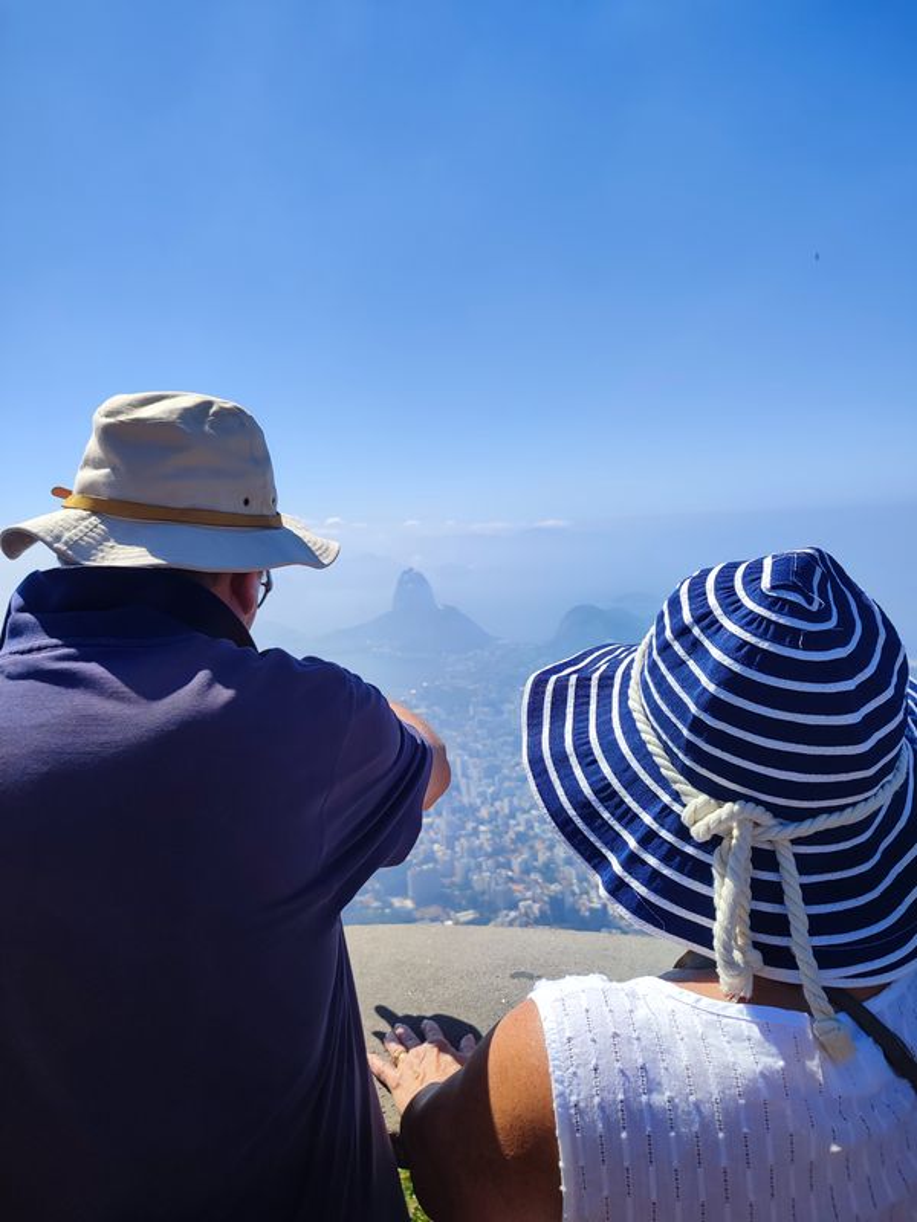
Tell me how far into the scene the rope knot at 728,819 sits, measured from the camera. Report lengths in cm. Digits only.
73.4
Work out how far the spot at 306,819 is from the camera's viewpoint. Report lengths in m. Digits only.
0.826
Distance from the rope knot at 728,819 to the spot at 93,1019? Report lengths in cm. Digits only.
56.8
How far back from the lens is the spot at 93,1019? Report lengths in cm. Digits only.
75.6
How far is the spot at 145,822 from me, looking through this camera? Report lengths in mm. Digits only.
735
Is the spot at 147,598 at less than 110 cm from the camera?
yep
